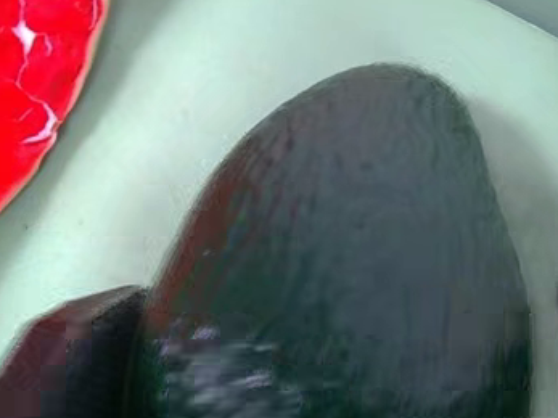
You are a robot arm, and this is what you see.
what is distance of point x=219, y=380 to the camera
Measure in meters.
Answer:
That's 0.071 meters.
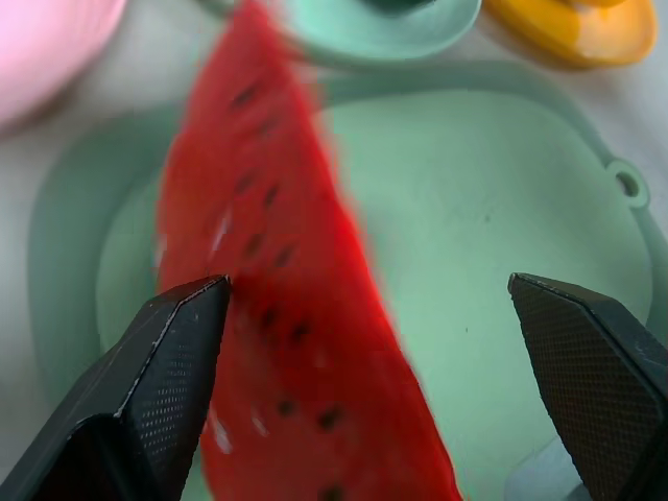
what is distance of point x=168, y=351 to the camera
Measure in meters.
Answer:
That's 0.068 meters.
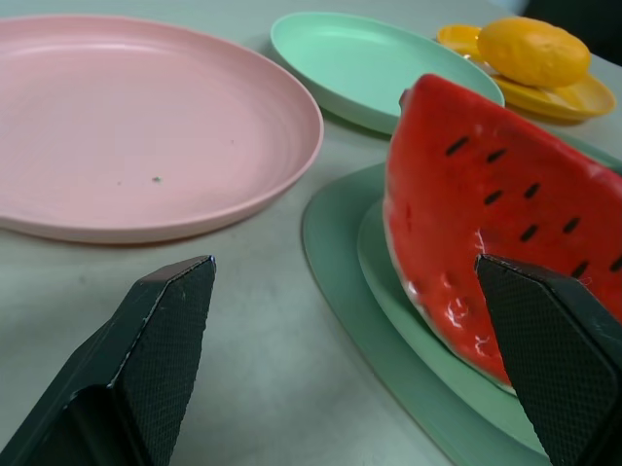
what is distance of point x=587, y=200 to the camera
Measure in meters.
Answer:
That's 0.111 meters.
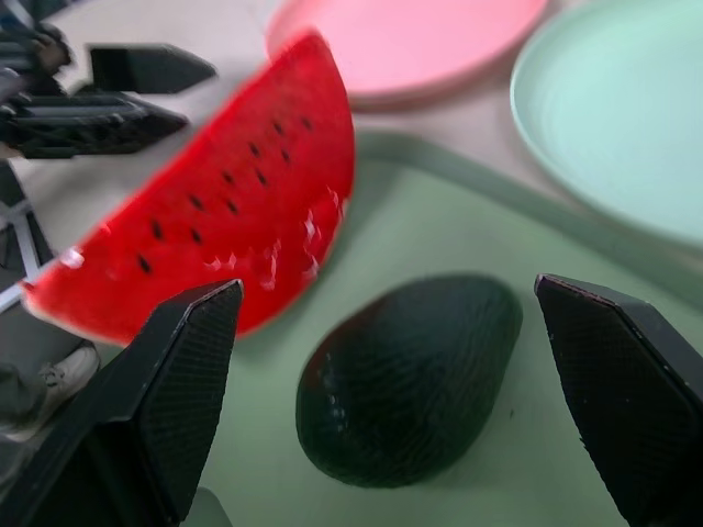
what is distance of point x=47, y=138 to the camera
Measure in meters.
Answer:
That's 0.207 meters.
